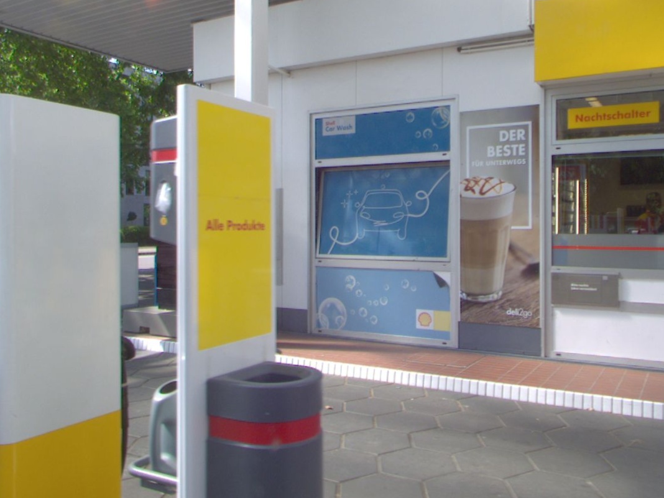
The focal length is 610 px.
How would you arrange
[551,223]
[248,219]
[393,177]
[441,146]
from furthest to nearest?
1. [393,177]
2. [441,146]
3. [551,223]
4. [248,219]

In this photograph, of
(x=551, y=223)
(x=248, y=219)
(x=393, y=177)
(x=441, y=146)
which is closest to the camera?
(x=248, y=219)

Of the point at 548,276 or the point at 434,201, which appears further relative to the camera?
the point at 434,201

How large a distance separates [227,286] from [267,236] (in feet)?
22.4

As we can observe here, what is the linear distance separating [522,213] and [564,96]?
1.27 meters

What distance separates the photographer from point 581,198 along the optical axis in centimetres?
874

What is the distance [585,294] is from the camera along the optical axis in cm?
613

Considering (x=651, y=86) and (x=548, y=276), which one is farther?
(x=548, y=276)

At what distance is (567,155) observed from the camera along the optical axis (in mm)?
6273

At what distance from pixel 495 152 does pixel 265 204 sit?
16.8 ft

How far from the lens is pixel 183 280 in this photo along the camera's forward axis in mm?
8274

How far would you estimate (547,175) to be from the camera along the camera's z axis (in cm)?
638

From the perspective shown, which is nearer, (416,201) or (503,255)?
(503,255)

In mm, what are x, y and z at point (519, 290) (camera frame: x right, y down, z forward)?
(2029, 431, 6522)

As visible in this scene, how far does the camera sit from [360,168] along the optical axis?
25.3 ft

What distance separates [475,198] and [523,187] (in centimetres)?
55

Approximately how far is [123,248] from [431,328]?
16.8ft

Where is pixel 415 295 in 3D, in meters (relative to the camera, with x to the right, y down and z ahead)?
(1.00, 0.53, 7.22)

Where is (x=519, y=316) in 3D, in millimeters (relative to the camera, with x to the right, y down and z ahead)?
(2028, 704, 6523)

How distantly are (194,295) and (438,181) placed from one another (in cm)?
354

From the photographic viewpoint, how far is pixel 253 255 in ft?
6.64

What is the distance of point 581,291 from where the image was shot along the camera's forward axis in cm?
616

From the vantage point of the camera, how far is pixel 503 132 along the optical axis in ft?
21.6
